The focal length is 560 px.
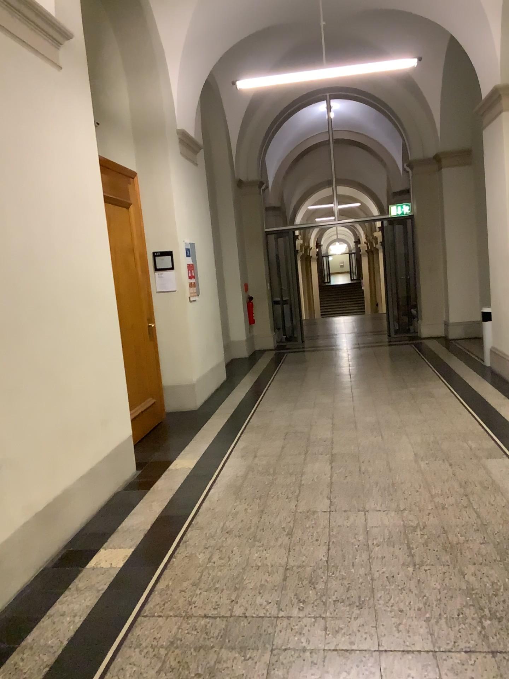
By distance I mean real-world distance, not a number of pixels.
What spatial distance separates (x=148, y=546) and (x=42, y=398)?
3.22ft

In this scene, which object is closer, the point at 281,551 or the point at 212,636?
the point at 212,636

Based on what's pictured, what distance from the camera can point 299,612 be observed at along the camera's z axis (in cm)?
236

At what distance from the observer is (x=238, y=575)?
268 cm

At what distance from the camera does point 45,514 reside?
9.79 feet

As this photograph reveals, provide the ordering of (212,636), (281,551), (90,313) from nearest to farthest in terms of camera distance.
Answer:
(212,636), (281,551), (90,313)

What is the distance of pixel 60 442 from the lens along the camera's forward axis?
3221 millimetres

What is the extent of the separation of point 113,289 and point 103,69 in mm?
1672

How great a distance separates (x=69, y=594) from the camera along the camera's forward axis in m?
2.64

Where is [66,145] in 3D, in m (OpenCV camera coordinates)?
(-1.16, -1.15, 3.50)

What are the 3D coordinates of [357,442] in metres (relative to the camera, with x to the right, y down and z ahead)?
(0.82, 0.87, 4.44)

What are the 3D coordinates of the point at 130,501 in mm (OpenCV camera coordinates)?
(-807, 1106, 3688)

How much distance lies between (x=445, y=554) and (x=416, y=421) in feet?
7.25

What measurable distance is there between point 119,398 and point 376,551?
2109 mm

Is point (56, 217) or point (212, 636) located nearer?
point (212, 636)

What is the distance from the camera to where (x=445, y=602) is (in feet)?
7.66

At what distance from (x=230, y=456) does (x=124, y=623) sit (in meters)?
2.08

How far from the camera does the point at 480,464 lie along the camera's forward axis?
3779 millimetres

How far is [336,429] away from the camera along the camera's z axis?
15.9 ft

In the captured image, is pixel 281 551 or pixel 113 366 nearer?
pixel 281 551

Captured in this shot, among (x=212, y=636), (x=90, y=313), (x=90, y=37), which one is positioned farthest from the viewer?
(x=90, y=37)

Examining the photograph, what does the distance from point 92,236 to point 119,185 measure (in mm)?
667

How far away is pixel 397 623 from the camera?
2229mm
